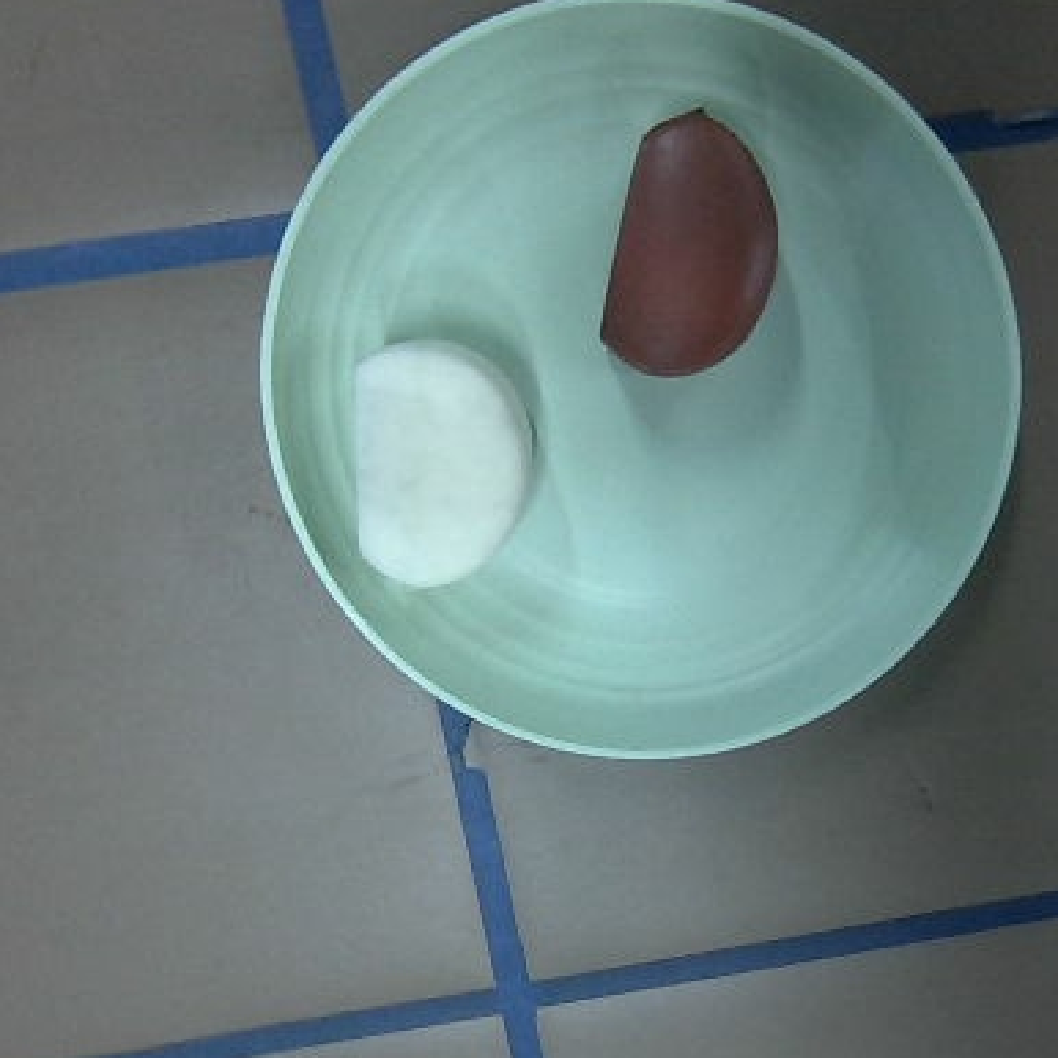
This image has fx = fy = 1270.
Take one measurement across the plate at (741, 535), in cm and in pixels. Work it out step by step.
True span ≈ 19.7 cm
Edges: (261, 374), (1018, 374)
Span in the image = 1018 - 261 = 757 px
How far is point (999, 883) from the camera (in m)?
0.411
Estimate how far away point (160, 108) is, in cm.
32.9
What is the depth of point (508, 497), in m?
0.325
